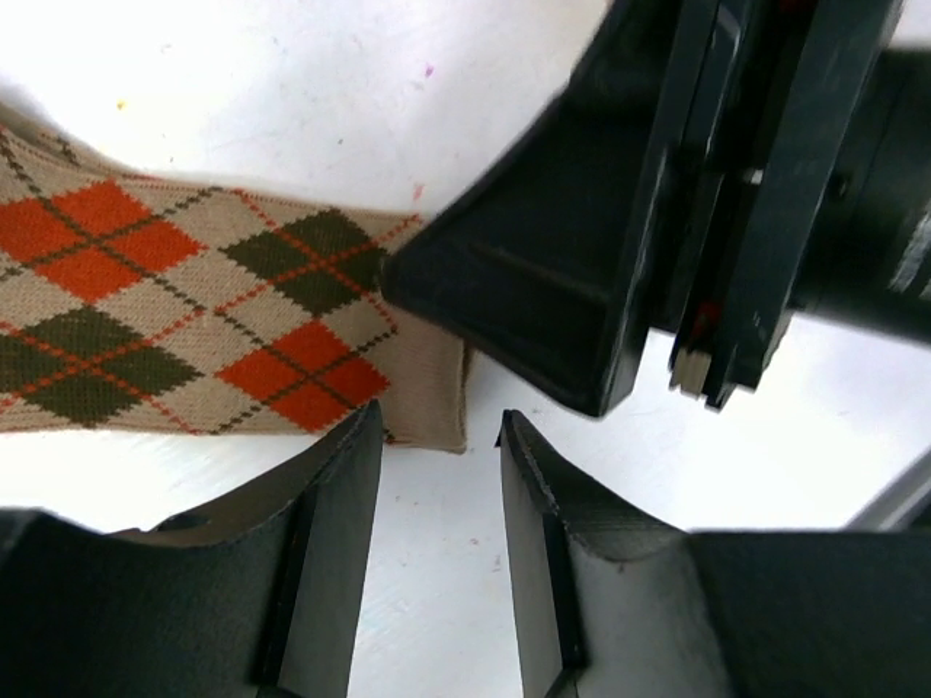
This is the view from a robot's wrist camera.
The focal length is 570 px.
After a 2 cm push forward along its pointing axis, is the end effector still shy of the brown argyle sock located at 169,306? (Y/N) Y
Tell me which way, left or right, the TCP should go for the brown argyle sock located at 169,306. The brown argyle sock located at 169,306? left.
